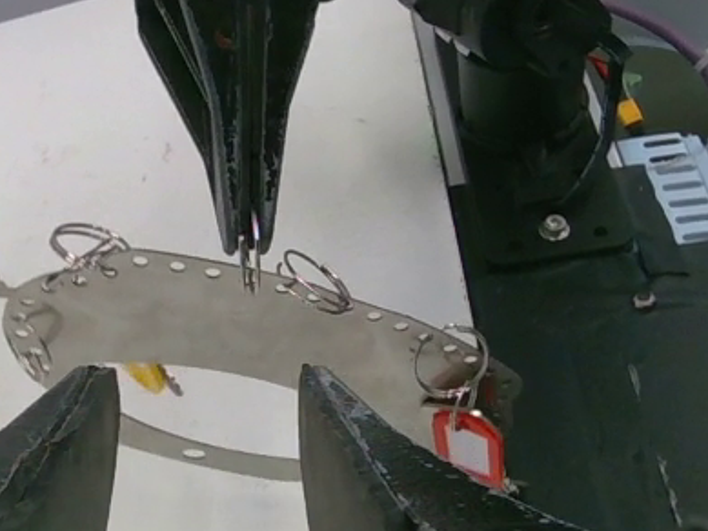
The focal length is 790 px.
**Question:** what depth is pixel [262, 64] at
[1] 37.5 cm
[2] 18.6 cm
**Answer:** [2]

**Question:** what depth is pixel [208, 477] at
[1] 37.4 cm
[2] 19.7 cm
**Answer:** [1]

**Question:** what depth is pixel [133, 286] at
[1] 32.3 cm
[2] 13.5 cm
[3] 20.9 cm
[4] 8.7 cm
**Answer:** [3]

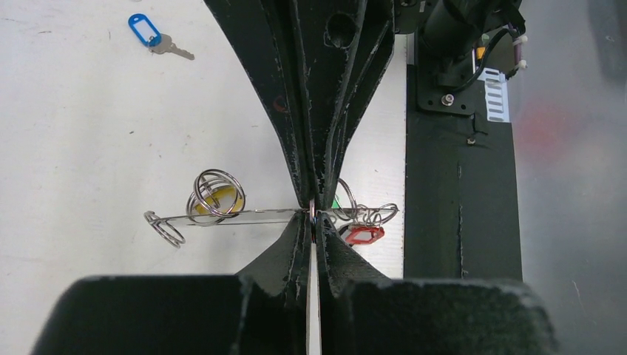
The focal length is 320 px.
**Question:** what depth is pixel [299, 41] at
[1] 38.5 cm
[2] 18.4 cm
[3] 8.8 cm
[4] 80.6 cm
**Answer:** [3]

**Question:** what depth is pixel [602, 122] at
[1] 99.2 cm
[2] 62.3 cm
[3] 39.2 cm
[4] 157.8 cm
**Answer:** [3]

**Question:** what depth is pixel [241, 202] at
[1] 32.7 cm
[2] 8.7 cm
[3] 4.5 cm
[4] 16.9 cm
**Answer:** [1]

